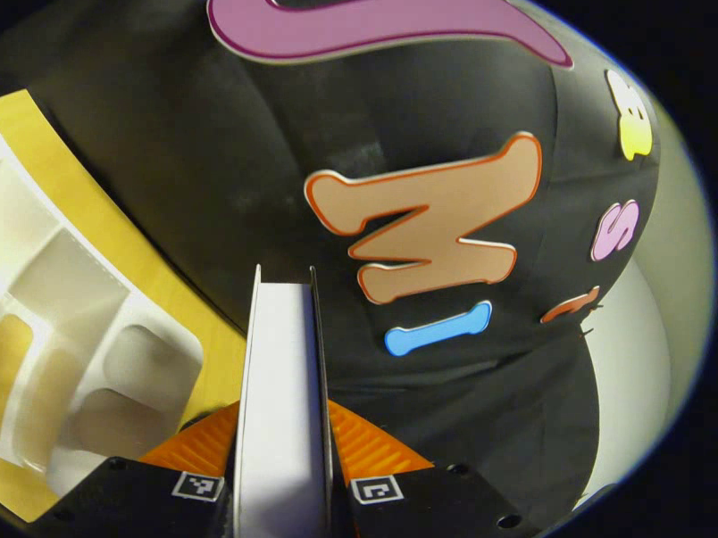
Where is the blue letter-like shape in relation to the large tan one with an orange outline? The blue shape is next to the tan one, on the same black surface.
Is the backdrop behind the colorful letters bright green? No, the backdrop is black.
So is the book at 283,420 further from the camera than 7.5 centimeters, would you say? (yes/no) Yes.
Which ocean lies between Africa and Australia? The Indian Ocean lies between Africa and Australia.
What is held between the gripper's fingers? a white book-like object with thin dark covers
